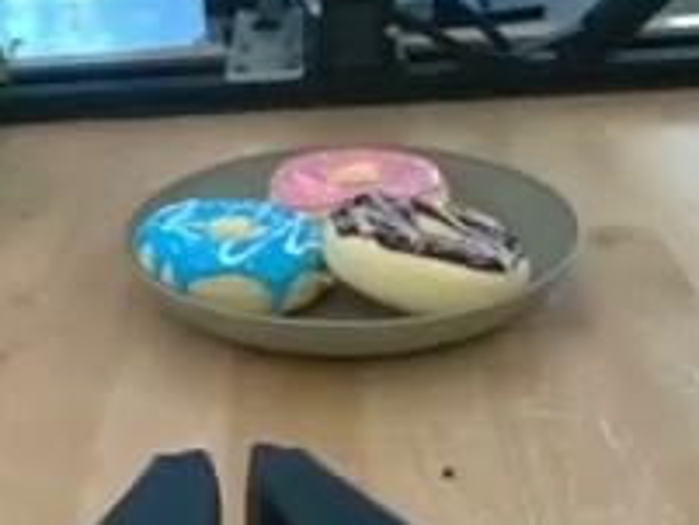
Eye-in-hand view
The actual distance between the spot at (422, 99) and the spot at (620, 516) is close to 41.9 centimeters.
Of the spot at (422, 99) and the spot at (401, 394), the more remote from the camera is the spot at (422, 99).
Seen from the camera, of the spot at (85, 464) and the spot at (168, 116) the further one is the spot at (168, 116).
The spot at (565, 418) lies at roughly 40.9 centimeters from the camera.
The depth at the spot at (620, 516) is 36.1 centimeters.
The z-distance from the camera to the spot at (293, 401) is 41.9 centimeters.
The real-world distance between the spot at (168, 116) and the spot at (401, 394) is approximately 36.2 centimeters.
The actual distance between the spot at (293, 401) and the spot at (85, 464) is close to 8.2 centimeters.
